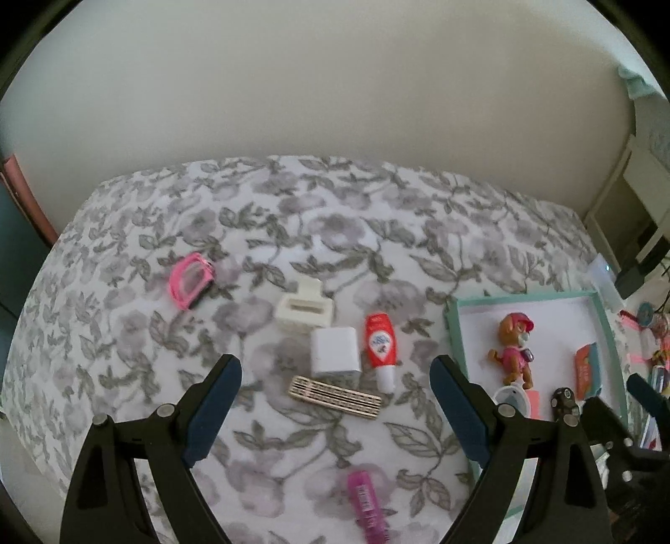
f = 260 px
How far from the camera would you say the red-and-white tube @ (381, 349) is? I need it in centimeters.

22.5cm

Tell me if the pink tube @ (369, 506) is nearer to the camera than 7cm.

No

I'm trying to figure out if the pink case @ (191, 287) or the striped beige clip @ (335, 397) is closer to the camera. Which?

The striped beige clip

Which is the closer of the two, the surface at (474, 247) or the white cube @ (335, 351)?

The white cube @ (335, 351)

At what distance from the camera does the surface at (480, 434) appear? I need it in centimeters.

6.2cm

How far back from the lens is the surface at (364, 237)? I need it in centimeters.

31.1cm

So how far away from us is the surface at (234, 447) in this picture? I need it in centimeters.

19.0cm

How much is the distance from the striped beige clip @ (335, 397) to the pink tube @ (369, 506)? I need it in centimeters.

10.6cm

